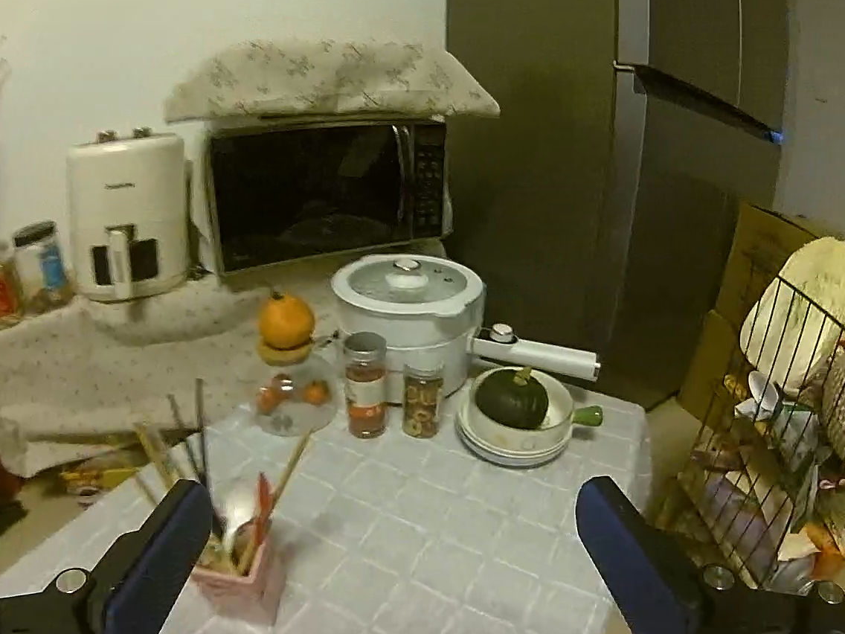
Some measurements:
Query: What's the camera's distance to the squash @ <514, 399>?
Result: 58.4 centimeters
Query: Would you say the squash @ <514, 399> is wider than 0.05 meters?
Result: yes
